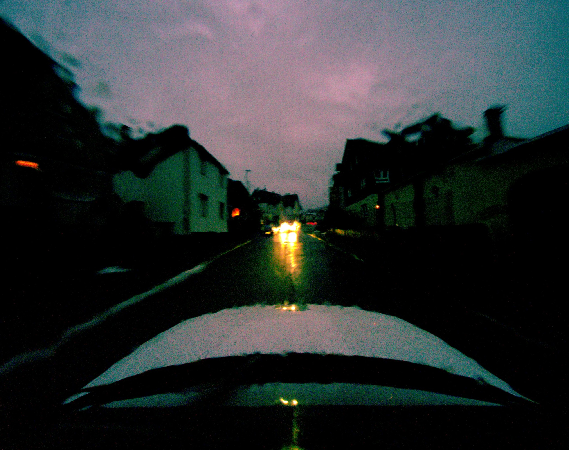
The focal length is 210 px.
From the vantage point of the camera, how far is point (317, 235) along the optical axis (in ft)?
82.4

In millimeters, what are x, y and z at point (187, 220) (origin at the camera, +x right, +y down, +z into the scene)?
(-5463, -163, 11542)

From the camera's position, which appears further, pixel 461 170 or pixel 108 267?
pixel 461 170

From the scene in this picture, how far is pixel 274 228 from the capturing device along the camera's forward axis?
27.8 meters

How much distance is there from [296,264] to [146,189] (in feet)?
34.8

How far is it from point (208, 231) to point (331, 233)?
15.9 m

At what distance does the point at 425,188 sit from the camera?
438 inches

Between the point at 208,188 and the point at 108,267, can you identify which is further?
the point at 208,188

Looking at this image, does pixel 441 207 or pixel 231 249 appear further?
pixel 231 249

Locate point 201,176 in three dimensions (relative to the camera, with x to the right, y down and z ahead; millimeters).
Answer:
(-5246, -2804, 12842)

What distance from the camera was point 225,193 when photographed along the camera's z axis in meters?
17.3

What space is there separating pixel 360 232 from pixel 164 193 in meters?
13.1

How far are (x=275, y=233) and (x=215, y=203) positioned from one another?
43.1ft

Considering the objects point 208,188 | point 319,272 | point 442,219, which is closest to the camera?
point 319,272

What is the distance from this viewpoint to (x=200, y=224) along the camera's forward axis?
1253 centimetres

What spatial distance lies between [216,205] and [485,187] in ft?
46.6

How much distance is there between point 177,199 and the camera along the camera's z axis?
11.8 meters

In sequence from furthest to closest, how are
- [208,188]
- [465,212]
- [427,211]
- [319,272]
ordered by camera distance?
[208,188]
[427,211]
[465,212]
[319,272]

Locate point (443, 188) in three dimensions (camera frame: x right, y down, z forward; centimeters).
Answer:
(712, -161, 975)

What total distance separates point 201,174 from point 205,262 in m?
6.61

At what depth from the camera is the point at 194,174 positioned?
11974 mm

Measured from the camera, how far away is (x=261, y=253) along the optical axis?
11176mm

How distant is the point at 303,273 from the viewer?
656 centimetres
